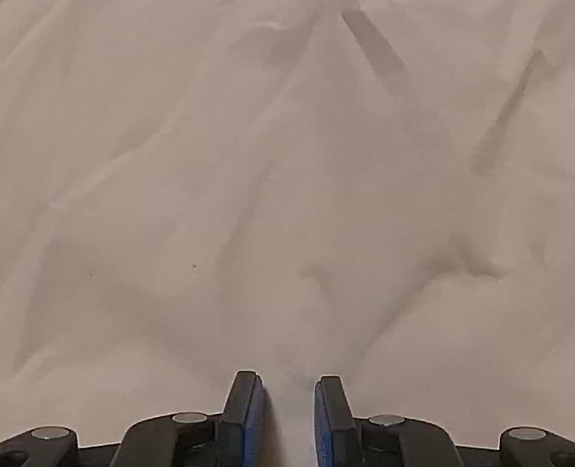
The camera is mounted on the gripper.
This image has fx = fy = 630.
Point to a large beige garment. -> <209, 113>
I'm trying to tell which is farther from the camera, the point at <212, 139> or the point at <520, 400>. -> The point at <212, 139>
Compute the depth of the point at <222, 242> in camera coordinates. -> 6.6 inches
